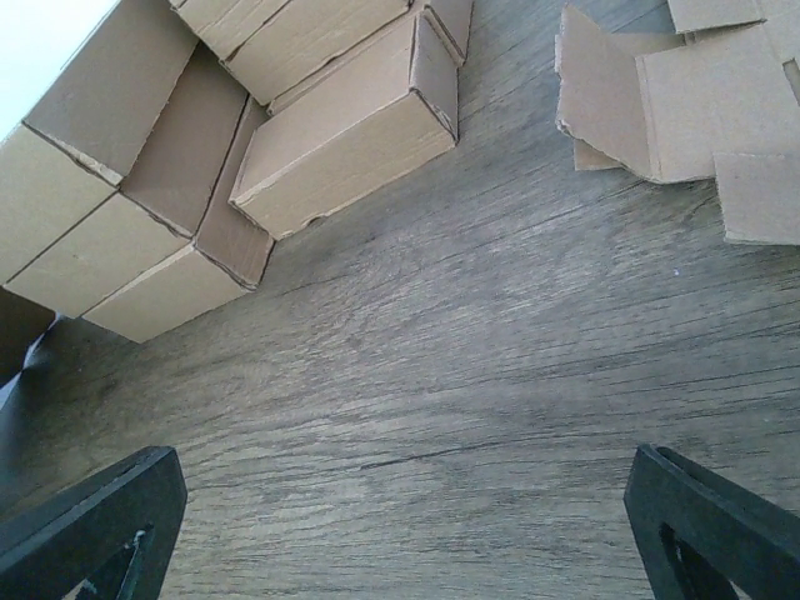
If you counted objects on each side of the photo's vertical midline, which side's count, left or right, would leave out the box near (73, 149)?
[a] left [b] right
[b] right

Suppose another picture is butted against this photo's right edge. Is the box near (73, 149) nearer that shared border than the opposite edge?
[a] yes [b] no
[b] no

